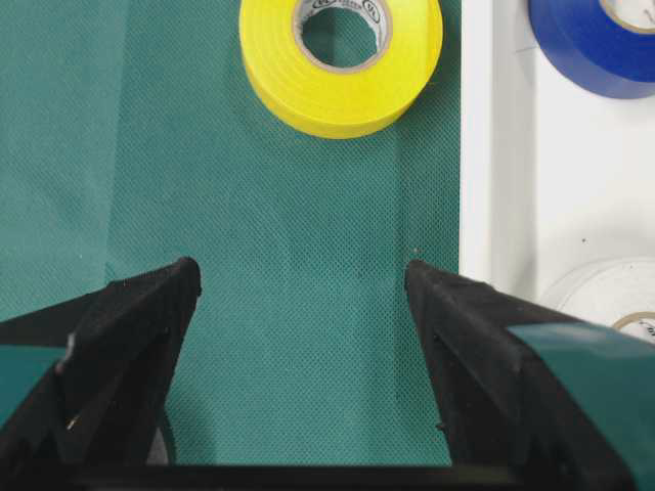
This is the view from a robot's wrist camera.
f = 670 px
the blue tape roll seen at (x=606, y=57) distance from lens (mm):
247
